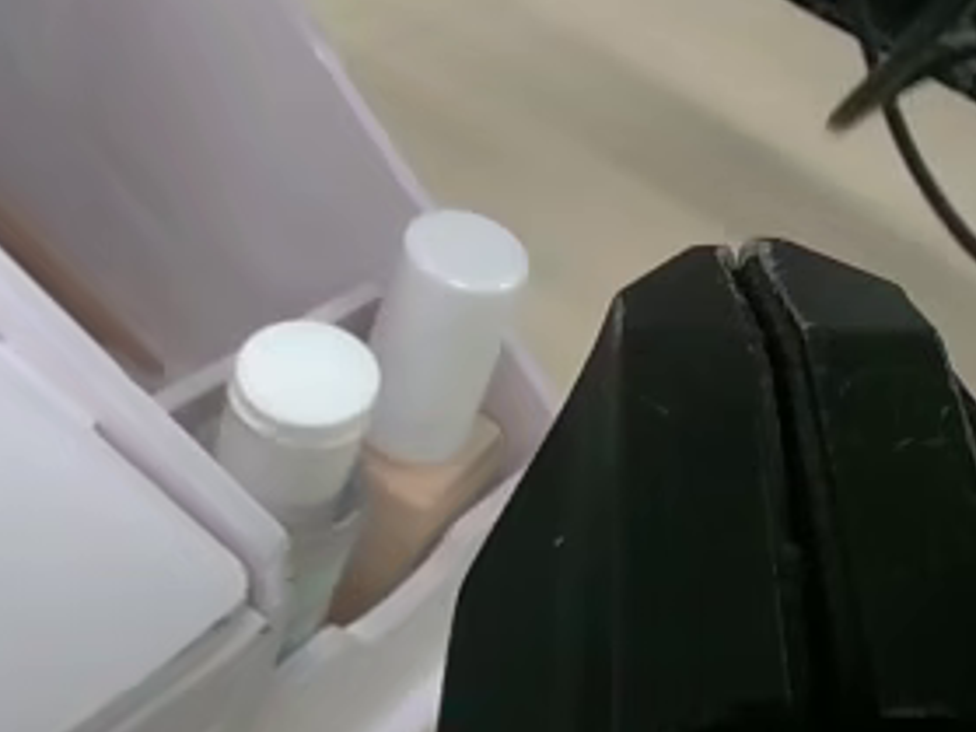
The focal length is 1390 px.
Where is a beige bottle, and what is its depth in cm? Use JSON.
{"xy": [453, 299], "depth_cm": 25.2}
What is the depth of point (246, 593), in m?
0.18
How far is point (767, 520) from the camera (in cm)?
6.5
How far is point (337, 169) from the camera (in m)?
0.30
